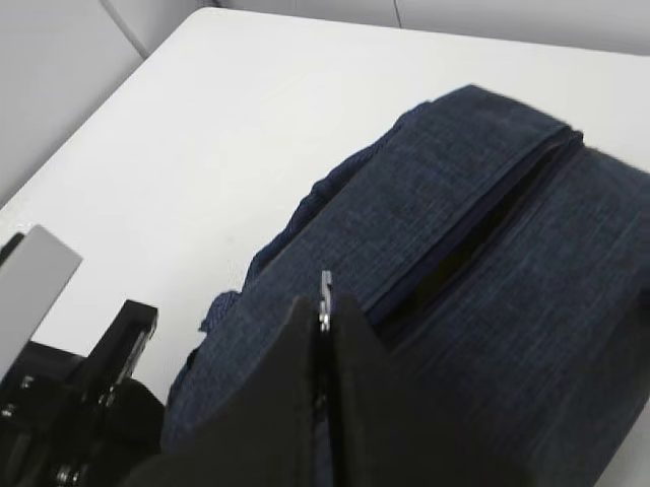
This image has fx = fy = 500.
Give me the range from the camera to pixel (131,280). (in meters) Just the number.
0.514
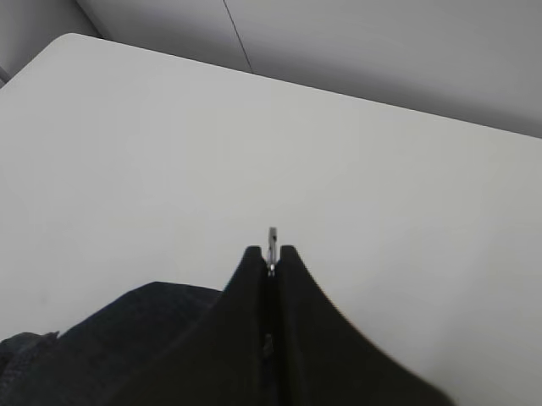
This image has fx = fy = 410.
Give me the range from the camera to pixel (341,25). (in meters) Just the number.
0.400
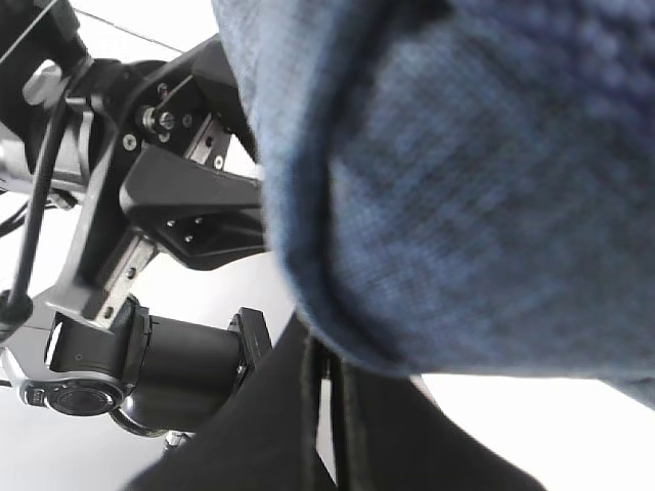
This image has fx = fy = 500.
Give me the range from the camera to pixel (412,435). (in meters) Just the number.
0.067
